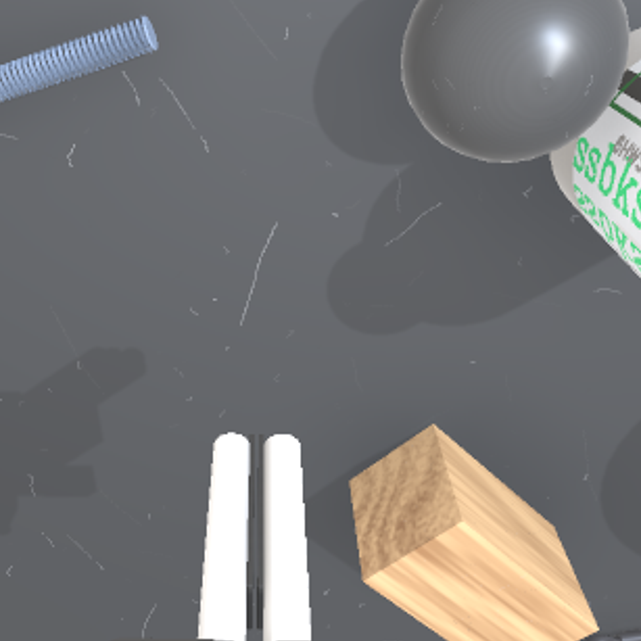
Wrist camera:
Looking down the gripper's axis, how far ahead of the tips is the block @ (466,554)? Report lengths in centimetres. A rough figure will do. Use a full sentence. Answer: The forward offset of the block @ (466,554) from the gripper's fingertips along the gripper's pointing direction is 3 centimetres.
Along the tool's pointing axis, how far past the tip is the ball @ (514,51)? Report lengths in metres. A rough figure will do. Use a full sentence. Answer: Moving straight along its axis, the tool tip reaches the level of the ball @ (514,51) after 0.03 metres.
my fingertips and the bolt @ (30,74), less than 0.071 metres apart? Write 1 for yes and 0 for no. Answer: 0
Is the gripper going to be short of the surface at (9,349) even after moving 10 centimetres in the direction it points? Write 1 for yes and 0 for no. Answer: 0
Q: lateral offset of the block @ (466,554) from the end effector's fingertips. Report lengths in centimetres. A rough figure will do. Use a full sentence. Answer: To be in line with the block @ (466,554), the fingertips should slide 6 centimetres to the right.
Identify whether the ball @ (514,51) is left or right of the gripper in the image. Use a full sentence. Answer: Compared with the jaws, the ball @ (514,51) is off to the right.
